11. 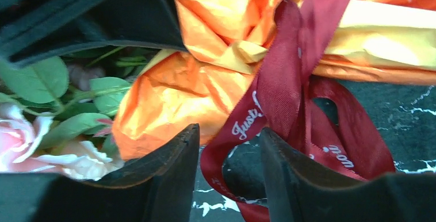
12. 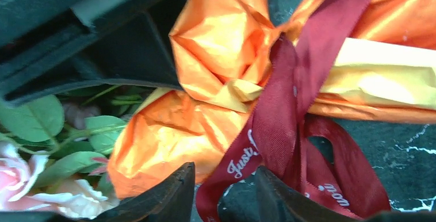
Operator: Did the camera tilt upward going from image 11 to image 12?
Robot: yes
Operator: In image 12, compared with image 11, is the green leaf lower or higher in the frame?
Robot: lower
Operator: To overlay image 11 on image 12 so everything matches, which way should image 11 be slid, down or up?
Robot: down
